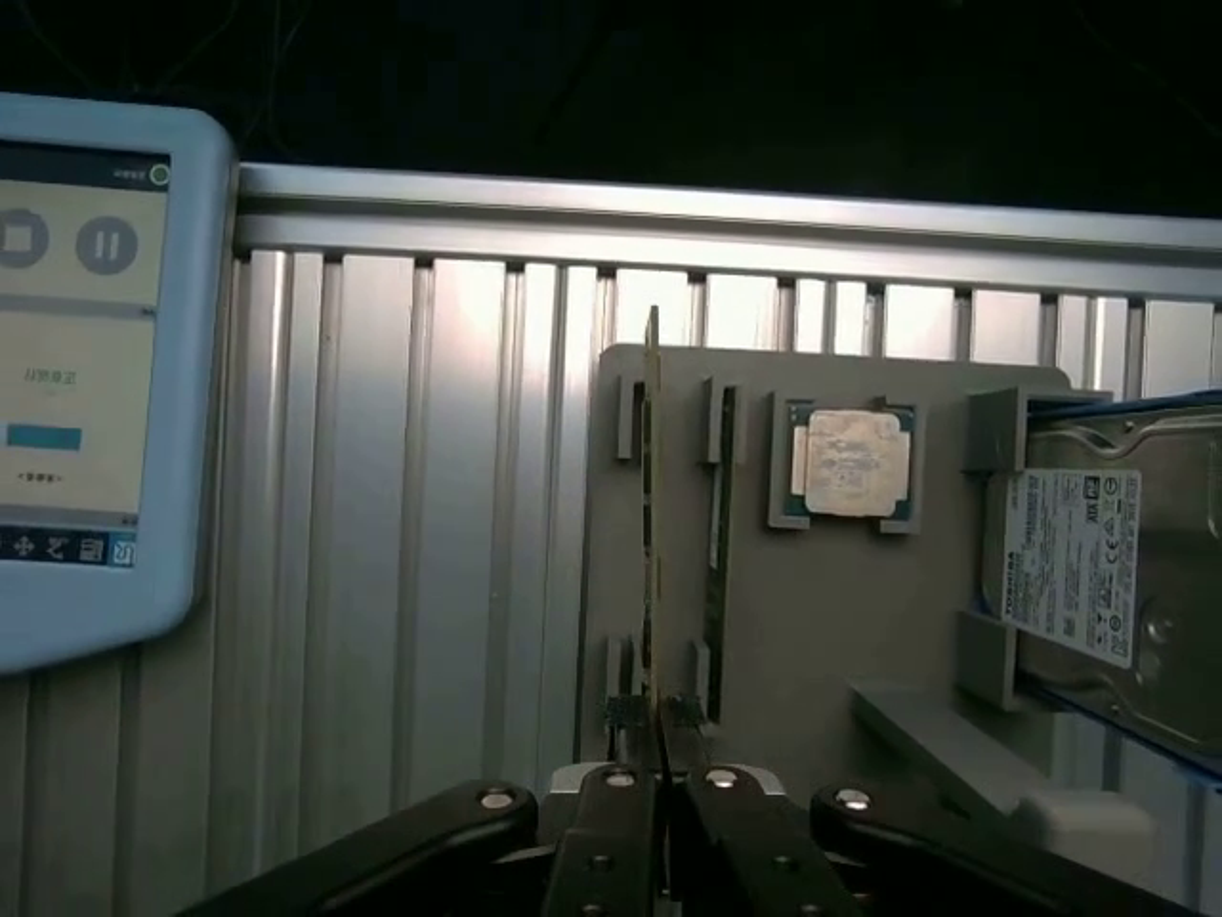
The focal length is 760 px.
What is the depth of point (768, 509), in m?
0.314
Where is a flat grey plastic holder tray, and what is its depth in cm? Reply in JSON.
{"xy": [841, 652], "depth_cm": 32.4}
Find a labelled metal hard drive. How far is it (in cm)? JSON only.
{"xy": [1098, 562], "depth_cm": 24.6}
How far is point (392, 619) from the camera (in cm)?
32.6
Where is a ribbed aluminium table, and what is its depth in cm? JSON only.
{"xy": [442, 537], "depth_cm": 32.7}
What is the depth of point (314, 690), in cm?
32.6
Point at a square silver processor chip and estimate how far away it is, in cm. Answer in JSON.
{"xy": [844, 465], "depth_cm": 31.1}
